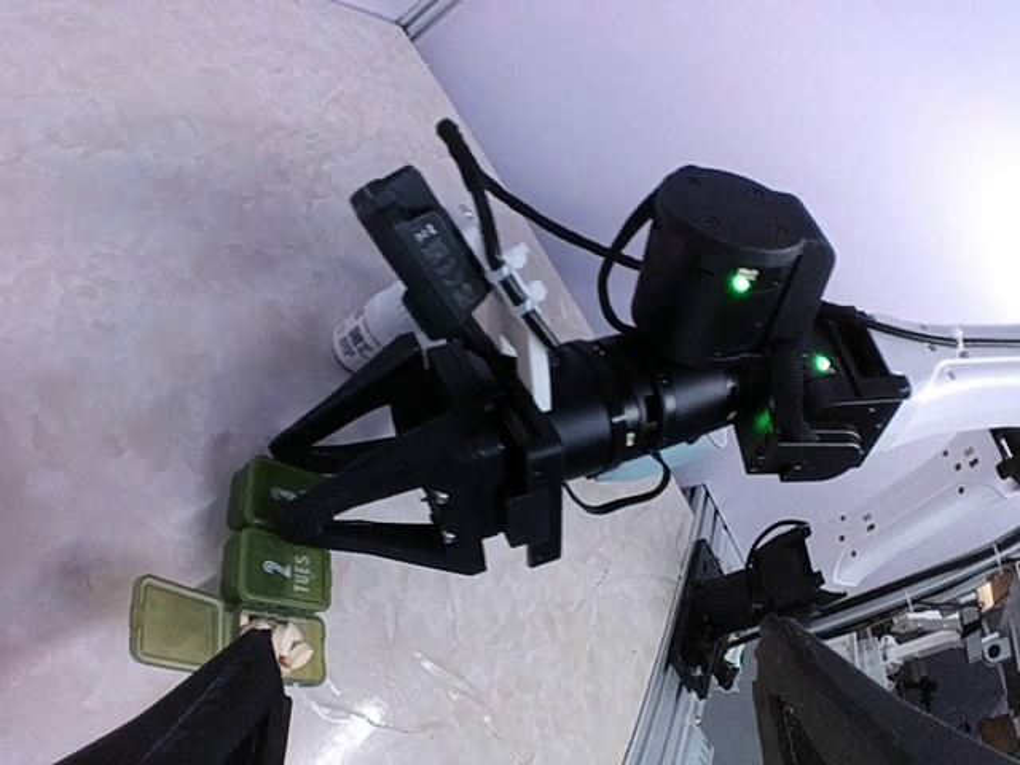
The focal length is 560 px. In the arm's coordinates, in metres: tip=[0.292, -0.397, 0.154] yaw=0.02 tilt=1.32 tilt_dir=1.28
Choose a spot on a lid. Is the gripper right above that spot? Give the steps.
Lid: at (179, 622)
Going straight down, the gripper lands at: (212, 695)
Error right in the image ≈ -0.027 m
Error up in the image ≈ 0.018 m
Image right, in the arm's axes = (cos(yaw), sin(yaw)) = (cos(0.02), sin(0.02)) = (1.000, 0.020)
Image up, in the arm's axes = (-sin(yaw), cos(yaw)) = (-0.020, 1.000)
Move = error right × image right + error up × image up = -0.027 × (1.000, 0.020) + 0.018 × (-0.020, 1.000) = (-0.027, 0.017) m
Goal = tip + move = (0.292, -0.397) + (-0.027, 0.017) = (0.265, -0.380) m
Length of the move = √((-0.027)² + 0.017²) = 0.032 m
Lined up (within 0.02 m)? 0.032 ≥ 0.02, so no
